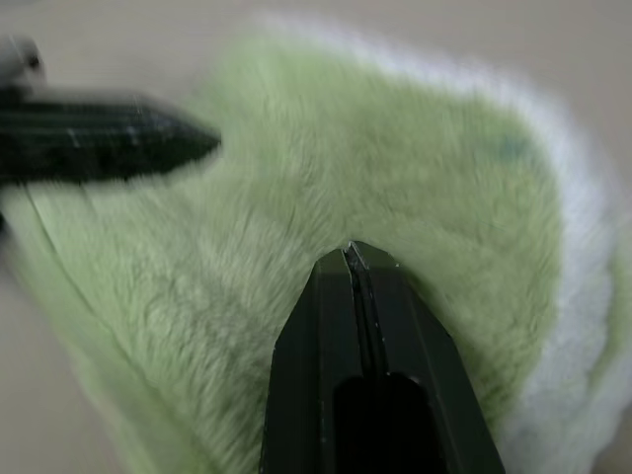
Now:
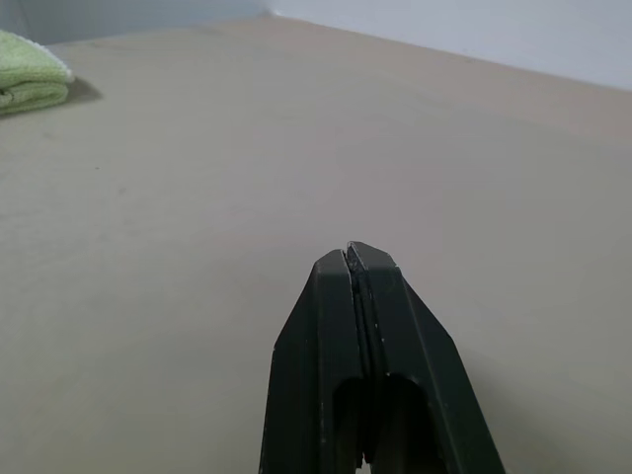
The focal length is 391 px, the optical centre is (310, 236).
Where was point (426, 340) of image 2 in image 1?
on the gripper
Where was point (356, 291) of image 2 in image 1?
on the gripper
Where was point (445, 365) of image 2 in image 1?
on the gripper
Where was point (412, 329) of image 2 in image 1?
on the gripper
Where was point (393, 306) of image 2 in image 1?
on the gripper
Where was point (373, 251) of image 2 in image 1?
on the gripper
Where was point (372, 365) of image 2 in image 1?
on the gripper
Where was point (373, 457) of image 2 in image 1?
on the gripper
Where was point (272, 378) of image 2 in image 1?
on the gripper
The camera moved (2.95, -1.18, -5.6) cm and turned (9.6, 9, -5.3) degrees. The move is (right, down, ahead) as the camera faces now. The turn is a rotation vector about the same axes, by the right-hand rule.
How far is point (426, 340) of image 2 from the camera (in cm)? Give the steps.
Match in image 1: it moves with the camera, so can't triangulate
Depth: about 6.4 cm
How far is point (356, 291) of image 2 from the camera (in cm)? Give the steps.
Match in image 1: it moves with the camera, so can't triangulate
Depth: about 7.3 cm
